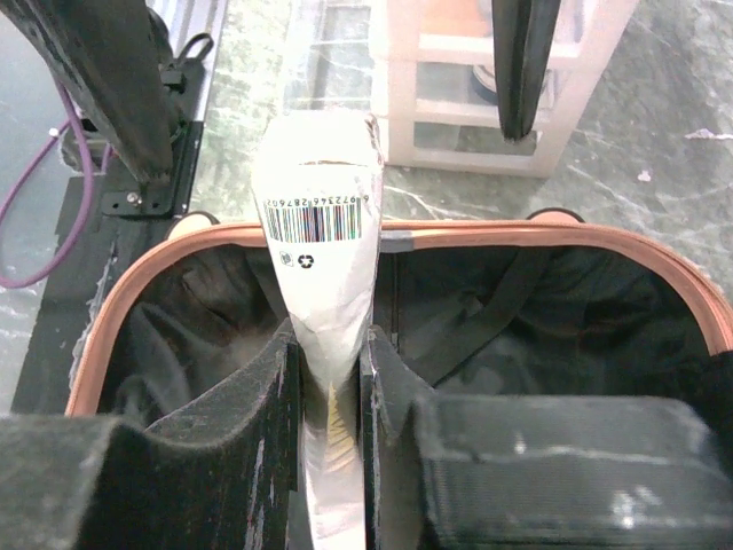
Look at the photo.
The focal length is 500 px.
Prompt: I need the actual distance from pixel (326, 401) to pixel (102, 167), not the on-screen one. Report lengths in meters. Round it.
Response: The segment joining pixel (326, 401) and pixel (102, 167) has a length of 0.47 m.

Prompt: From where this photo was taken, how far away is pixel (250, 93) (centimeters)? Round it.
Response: Pixel (250, 93) is at a depth of 53 cm.

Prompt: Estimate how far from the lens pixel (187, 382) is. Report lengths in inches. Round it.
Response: The estimated depth of pixel (187, 382) from the camera is 14 in.

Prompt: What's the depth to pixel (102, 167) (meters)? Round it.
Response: Pixel (102, 167) lies at roughly 0.49 m from the camera.

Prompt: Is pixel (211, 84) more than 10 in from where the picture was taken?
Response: yes

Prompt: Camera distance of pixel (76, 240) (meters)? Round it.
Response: The camera is separated from pixel (76, 240) by 0.47 m.

